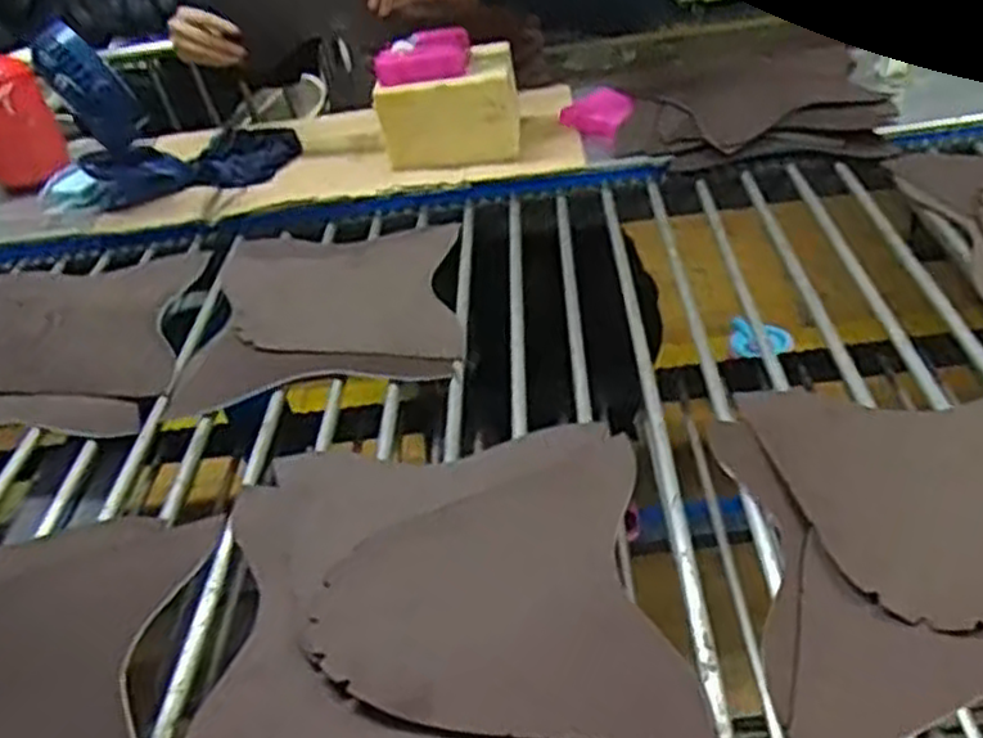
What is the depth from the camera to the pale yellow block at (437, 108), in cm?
119.8
